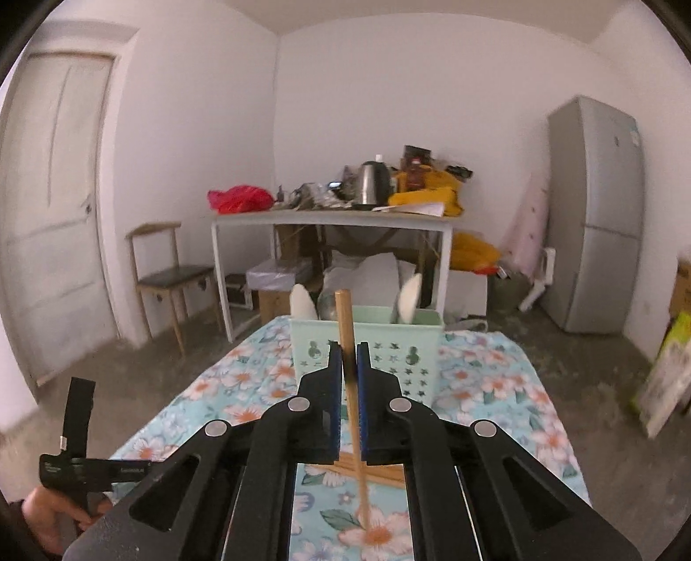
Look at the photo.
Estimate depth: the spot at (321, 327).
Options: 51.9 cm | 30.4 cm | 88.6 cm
30.4 cm

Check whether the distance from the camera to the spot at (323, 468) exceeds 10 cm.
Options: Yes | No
Yes

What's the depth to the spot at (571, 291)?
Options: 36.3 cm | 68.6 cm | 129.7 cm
129.7 cm

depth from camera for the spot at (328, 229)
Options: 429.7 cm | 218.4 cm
218.4 cm

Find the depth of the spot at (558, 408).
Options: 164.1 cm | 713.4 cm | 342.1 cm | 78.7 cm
78.7 cm

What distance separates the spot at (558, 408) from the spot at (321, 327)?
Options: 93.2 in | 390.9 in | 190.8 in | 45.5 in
45.5 in

